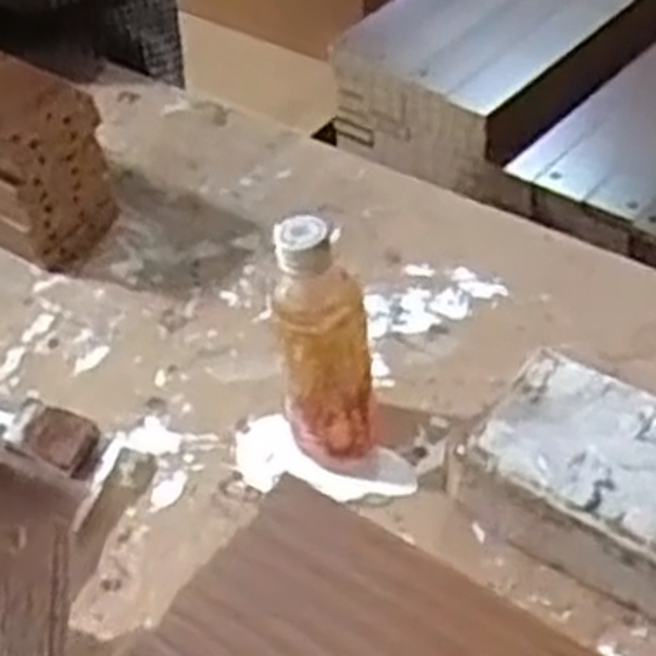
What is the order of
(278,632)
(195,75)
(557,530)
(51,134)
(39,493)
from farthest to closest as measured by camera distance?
(195,75)
(51,134)
(39,493)
(557,530)
(278,632)

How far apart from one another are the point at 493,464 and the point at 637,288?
23.3cm

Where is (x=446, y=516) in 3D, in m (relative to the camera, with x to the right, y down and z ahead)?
(0.070, 0.111, 0.702)

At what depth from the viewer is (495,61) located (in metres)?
1.863

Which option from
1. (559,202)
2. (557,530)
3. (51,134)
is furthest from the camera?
(559,202)

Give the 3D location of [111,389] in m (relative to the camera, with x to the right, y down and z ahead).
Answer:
(-0.149, 0.042, 0.804)

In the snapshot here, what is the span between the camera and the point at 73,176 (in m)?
0.876

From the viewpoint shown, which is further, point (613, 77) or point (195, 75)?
point (195, 75)

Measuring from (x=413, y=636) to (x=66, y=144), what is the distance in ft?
1.551

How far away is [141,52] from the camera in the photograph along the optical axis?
3.728ft

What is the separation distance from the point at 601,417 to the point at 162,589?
10.85 inches

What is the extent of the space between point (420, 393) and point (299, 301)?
16.2 cm

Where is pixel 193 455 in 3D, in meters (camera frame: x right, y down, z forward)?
(-0.088, 0.083, 0.764)

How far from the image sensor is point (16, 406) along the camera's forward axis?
80.2cm

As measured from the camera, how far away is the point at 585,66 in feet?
6.203

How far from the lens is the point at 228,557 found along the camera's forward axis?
573 millimetres

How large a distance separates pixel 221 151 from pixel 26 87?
8.32 inches

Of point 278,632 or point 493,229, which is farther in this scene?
point 493,229

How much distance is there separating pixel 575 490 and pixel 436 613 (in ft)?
0.472

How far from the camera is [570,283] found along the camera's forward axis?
84.1cm

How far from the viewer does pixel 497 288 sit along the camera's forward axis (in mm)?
849

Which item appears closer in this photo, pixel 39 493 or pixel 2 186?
pixel 39 493

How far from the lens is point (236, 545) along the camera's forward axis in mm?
577
